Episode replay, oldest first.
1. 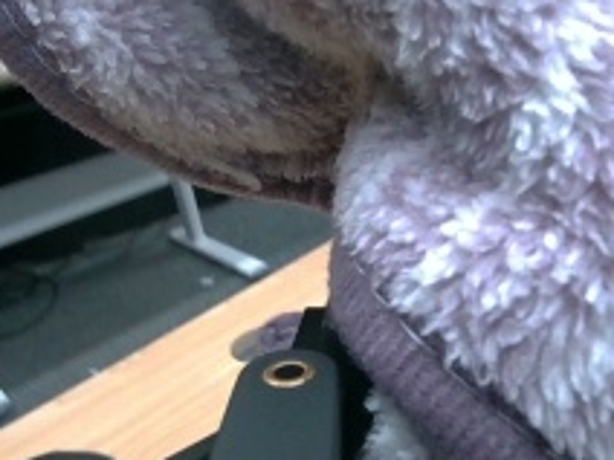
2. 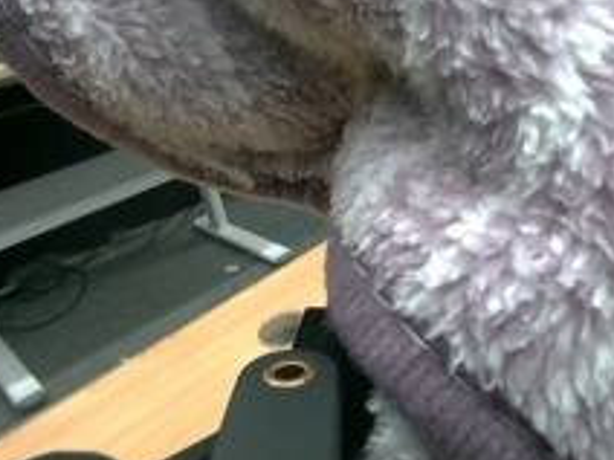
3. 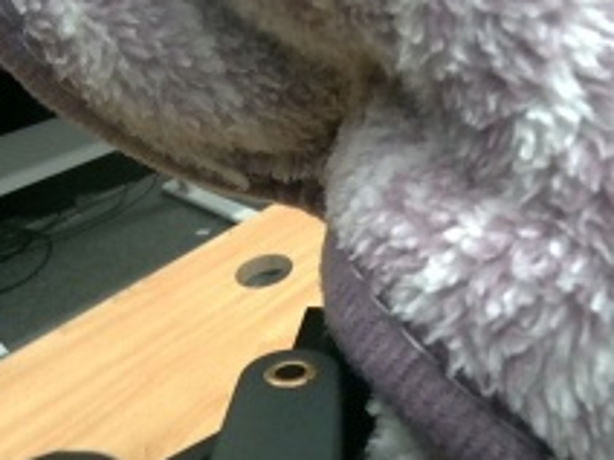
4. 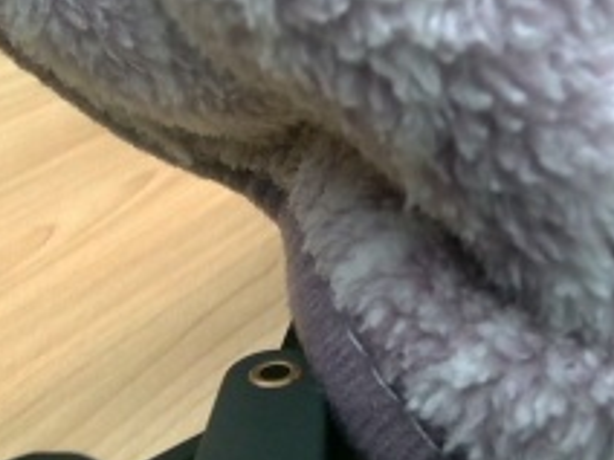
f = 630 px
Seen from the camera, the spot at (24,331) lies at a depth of 0.244 m.
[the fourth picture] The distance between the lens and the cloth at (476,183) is 0.062 m.
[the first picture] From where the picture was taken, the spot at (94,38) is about 0.084 m away.
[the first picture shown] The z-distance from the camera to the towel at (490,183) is 0.065 m.
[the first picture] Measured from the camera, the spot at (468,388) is 0.065 m away.
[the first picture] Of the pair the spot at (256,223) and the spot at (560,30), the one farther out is the spot at (256,223).
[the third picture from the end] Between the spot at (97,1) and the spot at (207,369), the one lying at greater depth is the spot at (207,369).
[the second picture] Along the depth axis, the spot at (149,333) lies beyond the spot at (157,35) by 1.620 m.
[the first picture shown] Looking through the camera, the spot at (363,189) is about 0.074 m away.
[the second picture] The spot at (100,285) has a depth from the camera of 1.986 m.
